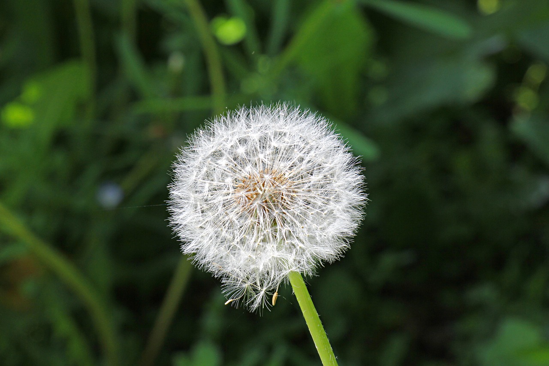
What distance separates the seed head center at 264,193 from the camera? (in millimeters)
177 mm

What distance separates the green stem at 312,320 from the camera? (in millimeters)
147 mm

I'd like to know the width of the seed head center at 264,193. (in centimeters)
1.4 cm

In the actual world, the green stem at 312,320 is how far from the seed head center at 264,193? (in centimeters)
4.0 cm

